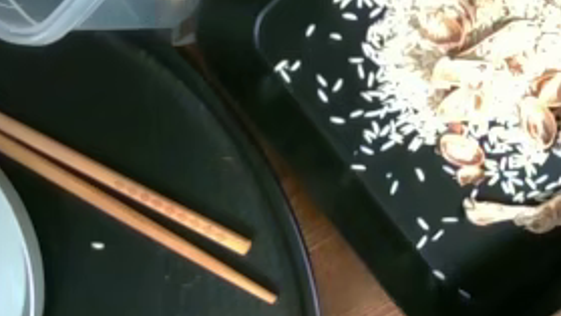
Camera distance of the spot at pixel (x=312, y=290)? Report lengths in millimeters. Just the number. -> 300
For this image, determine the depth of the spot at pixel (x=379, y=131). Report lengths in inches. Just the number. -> 11.5
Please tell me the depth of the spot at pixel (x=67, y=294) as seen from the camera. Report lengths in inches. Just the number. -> 14.2
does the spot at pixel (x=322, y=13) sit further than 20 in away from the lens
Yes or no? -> No.
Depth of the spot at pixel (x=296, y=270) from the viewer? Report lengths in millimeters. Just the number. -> 310
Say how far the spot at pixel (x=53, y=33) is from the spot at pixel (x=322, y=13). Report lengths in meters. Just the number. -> 0.118
